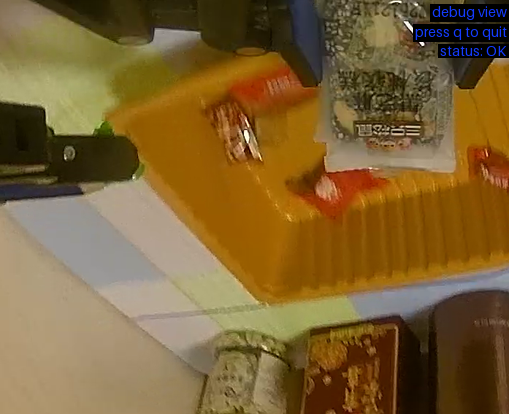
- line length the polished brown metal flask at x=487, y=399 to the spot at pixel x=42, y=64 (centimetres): 45.3
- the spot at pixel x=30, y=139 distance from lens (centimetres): 16.3
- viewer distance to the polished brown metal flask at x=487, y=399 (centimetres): 41.6
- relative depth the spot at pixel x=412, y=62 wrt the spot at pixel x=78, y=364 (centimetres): -45.4
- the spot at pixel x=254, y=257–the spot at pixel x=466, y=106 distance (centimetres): 19.6
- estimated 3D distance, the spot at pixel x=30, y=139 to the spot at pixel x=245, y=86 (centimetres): 16.3
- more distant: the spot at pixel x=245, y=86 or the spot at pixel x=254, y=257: spot at pixel x=254, y=257
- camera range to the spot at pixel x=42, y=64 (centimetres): 38.6
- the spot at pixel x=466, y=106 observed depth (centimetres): 33.5
